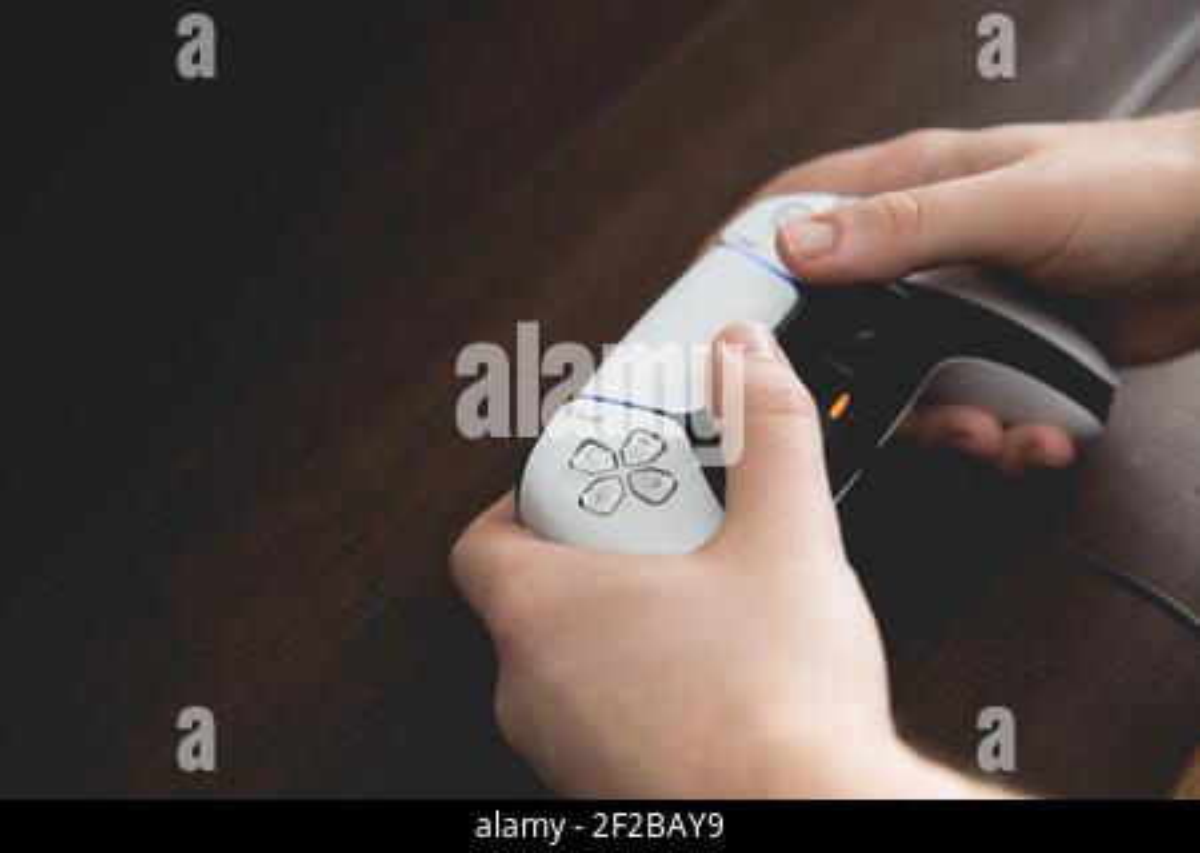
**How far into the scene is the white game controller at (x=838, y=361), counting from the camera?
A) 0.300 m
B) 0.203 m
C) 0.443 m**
C

